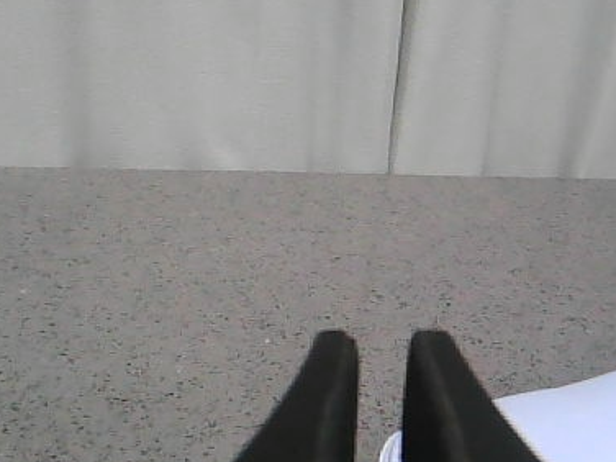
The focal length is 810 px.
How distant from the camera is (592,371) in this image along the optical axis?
0.447 metres

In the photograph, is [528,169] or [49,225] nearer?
[49,225]

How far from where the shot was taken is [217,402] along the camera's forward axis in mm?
390

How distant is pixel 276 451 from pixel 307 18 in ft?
1.863

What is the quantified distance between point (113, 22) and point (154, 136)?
0.092 m

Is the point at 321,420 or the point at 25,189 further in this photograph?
the point at 25,189

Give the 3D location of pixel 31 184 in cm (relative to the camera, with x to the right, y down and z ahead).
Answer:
(-19.2, -3.4, 59.0)

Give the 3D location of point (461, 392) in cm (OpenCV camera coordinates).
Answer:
(1.8, 1.9, 9.4)

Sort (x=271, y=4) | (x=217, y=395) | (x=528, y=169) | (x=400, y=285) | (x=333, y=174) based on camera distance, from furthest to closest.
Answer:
1. (x=528, y=169)
2. (x=333, y=174)
3. (x=271, y=4)
4. (x=400, y=285)
5. (x=217, y=395)

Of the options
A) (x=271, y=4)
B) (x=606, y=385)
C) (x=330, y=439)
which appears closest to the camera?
(x=330, y=439)

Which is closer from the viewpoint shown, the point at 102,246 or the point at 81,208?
the point at 102,246

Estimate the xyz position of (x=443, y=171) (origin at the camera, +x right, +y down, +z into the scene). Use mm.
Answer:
(119, -52, 705)

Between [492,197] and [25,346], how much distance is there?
39.7 cm

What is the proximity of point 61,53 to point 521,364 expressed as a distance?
385 mm

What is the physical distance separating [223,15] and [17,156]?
0.181 metres

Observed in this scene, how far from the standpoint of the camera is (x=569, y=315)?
50.0 cm

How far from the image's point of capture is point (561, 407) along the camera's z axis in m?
0.326

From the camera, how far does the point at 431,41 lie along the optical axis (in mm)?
645

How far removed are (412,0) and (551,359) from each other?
1.047 feet

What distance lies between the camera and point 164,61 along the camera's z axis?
0.619 metres

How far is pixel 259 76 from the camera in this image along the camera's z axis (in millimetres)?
628

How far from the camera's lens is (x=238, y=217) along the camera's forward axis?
22.75 inches

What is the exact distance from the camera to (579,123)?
73.1 cm
